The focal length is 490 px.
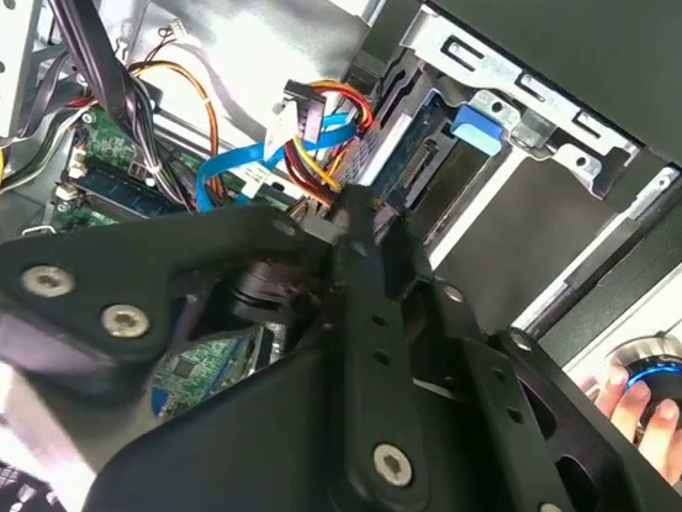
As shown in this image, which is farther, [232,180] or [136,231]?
[232,180]

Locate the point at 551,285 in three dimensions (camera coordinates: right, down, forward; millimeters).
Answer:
(78, 11, 181)

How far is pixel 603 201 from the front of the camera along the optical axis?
162mm

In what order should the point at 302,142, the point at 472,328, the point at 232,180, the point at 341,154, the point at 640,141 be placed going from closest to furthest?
the point at 472,328
the point at 640,141
the point at 302,142
the point at 341,154
the point at 232,180

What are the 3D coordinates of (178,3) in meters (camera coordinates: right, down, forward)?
(-0.095, -0.148, 0.284)

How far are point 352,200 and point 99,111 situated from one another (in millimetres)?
238

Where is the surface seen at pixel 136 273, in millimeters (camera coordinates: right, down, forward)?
(-32, 3, 77)

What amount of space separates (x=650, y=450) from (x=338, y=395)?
15.99 inches

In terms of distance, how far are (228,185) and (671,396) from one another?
368 millimetres

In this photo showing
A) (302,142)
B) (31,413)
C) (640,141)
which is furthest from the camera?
(302,142)

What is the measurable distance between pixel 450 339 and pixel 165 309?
0.06 m

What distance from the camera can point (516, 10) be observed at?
0.416 ft

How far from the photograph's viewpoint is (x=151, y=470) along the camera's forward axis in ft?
0.19

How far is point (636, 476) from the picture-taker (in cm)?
8.6

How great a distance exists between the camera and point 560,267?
184 mm

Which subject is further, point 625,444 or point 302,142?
point 302,142

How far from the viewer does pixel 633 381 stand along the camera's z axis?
1.299 ft

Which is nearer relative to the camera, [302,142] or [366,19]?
[366,19]

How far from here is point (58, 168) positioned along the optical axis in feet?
1.10

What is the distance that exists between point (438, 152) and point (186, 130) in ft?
0.68

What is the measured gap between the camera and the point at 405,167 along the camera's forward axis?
175mm

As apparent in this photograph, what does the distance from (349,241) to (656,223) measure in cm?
11.0

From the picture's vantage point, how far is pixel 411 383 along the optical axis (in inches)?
3.11
